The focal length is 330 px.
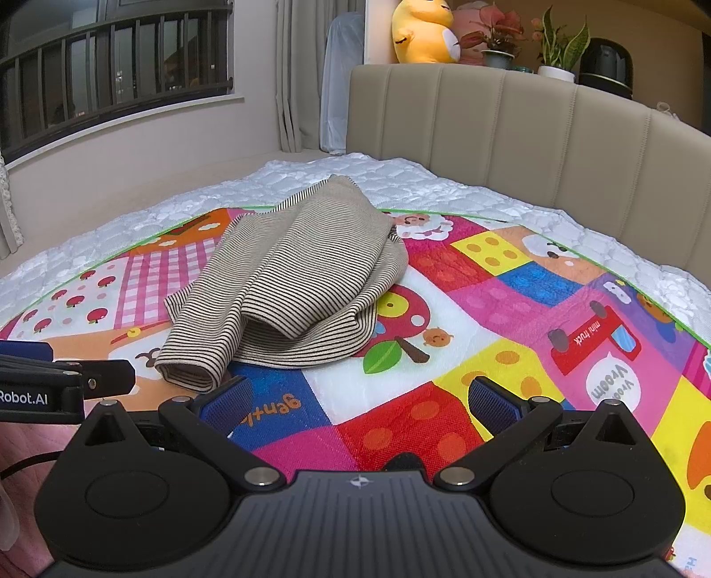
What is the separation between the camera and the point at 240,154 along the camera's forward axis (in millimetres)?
1617

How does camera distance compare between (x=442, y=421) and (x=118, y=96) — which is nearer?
(x=442, y=421)

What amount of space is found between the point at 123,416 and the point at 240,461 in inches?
1.49

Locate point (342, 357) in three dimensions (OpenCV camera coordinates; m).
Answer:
(-0.015, 0.051, 0.293)

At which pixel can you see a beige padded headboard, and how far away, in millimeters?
(511,134), 674 millimeters

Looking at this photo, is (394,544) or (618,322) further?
(618,322)

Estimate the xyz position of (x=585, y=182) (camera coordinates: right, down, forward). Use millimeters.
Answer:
(510, -267, 586)

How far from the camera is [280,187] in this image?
2.425 ft

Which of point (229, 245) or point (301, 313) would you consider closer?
point (301, 313)

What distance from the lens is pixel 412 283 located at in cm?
39.8

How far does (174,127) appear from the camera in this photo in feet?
4.248

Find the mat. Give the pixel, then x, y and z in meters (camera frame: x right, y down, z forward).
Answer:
(511,319), at (0.169, 0.022, 0.343)

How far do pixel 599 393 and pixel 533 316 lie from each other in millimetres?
119

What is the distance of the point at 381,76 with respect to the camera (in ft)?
2.838

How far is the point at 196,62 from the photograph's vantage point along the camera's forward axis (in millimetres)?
1239

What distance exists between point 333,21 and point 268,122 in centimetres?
70.4

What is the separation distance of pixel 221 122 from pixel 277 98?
34.0 cm

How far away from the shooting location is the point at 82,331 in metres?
0.285

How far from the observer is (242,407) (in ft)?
0.385

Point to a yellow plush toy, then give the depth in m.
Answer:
(422, 30), 0.810 m
